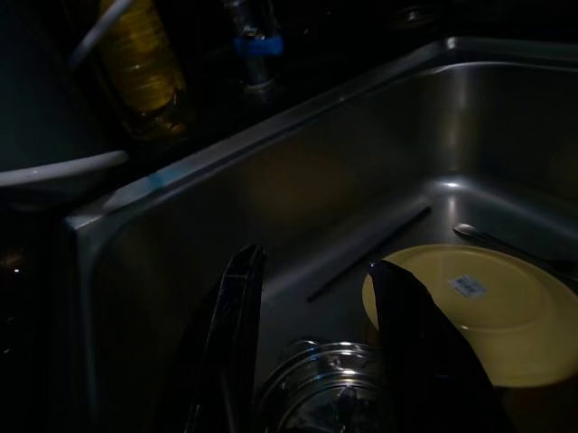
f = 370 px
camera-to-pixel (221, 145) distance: 373 millimetres
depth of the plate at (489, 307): 346 millimetres
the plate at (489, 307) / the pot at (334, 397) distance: 168 millimetres
